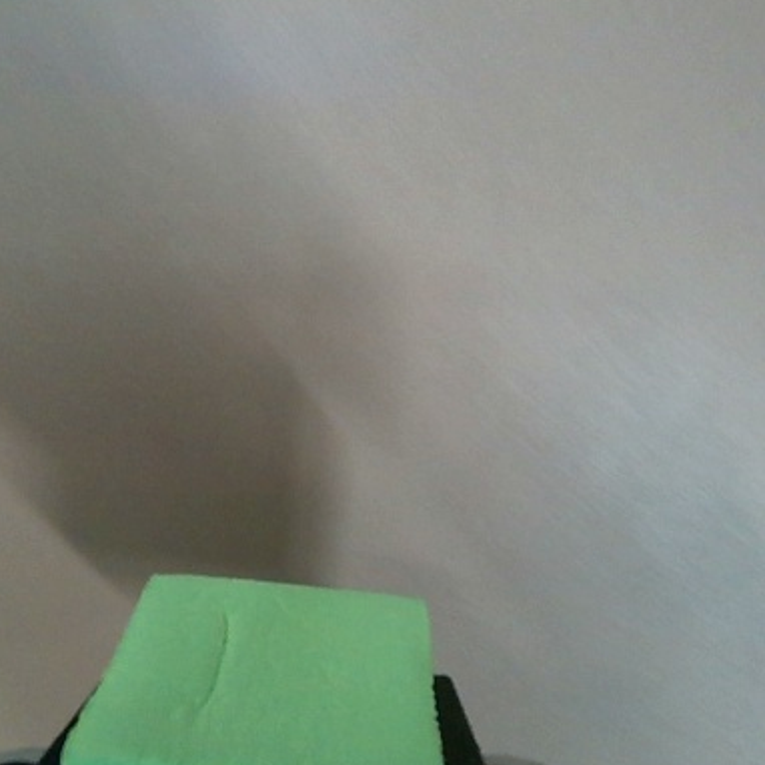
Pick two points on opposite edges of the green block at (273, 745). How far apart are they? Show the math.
Real size ≈ 5.7 cm
Edge pixels: (67, 745), (439, 745)
Apparent size = 439 - 67 = 372 px
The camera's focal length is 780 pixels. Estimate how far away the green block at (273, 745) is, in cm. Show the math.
Distance from the camera = focal length * real size / apparent size = 780 * 5.7 / 372 = 12.0 cm
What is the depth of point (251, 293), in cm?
19.9
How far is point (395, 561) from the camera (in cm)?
22.4
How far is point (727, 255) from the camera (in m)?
0.188
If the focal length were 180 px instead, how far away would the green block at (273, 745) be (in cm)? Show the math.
Distance from the camera = focal length * real size / apparent size = 180 * 5.7 / 372 = 2.8 cm
